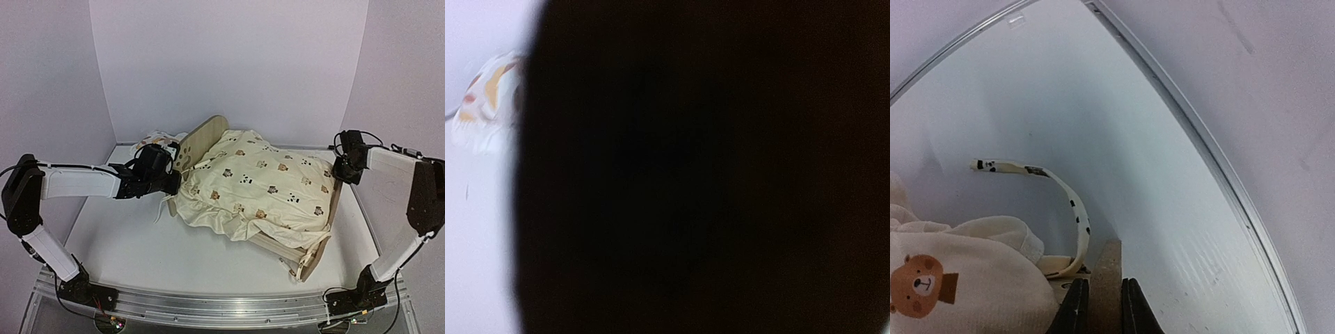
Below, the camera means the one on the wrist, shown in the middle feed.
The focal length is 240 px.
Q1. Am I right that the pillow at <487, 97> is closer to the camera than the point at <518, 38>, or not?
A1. Yes.

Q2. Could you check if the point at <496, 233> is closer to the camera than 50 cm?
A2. Yes.

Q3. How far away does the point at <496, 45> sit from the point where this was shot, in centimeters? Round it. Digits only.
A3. 32

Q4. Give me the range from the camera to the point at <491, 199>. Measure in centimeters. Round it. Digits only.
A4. 26

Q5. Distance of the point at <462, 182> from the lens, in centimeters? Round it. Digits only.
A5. 28

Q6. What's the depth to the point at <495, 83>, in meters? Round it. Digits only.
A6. 0.26

